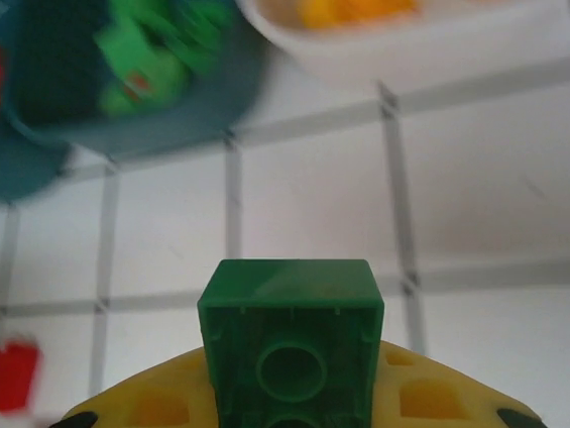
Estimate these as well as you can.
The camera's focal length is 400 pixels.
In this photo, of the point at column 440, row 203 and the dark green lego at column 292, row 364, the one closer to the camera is the dark green lego at column 292, row 364.
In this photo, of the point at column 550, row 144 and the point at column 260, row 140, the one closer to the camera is the point at column 550, row 144.
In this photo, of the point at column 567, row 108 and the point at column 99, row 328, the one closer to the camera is the point at column 567, row 108.
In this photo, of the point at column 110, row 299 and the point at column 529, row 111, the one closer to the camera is the point at column 529, row 111.
